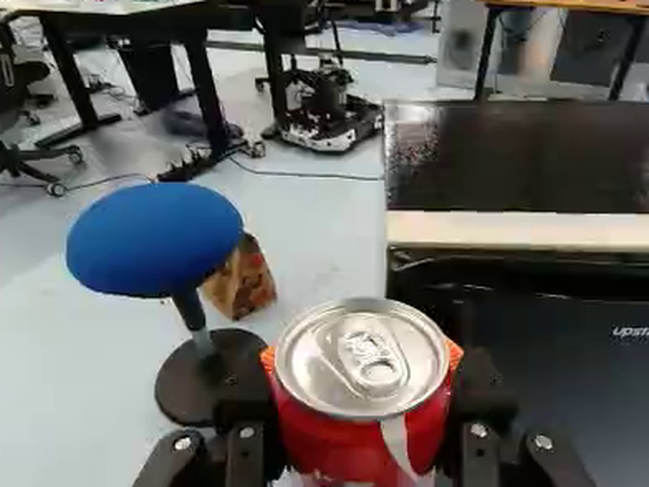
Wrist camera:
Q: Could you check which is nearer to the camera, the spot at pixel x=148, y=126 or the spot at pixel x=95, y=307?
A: Should be the spot at pixel x=95, y=307.
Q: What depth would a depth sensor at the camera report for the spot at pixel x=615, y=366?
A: About 0.35 m from the camera.
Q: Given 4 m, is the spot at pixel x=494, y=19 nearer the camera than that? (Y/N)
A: Y.
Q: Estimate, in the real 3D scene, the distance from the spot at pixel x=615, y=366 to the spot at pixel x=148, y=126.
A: Around 3.14 m, point to point.
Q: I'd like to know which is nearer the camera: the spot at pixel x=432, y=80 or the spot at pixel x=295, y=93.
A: The spot at pixel x=295, y=93 is the nearer one.
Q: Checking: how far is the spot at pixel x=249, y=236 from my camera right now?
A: 1.21 m from the camera.
